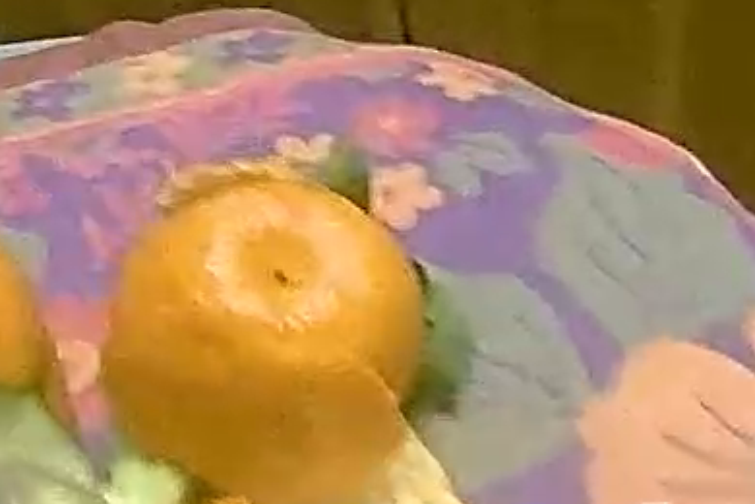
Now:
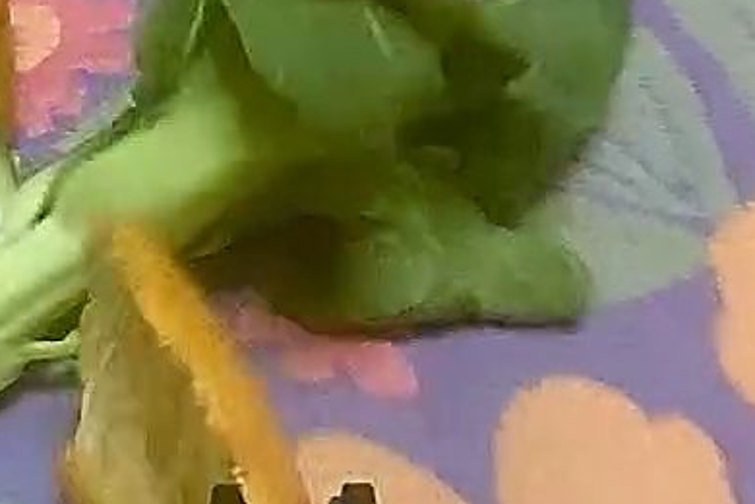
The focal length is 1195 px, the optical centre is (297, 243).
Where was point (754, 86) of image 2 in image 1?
[603, 303]
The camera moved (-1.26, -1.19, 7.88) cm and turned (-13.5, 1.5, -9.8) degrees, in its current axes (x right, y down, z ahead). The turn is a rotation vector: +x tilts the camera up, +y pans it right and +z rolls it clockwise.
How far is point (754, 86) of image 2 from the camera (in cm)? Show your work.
Same point in image 1: (603, 303)
Lens distortion: too large to triangulate
Depth ~ 19.7 cm
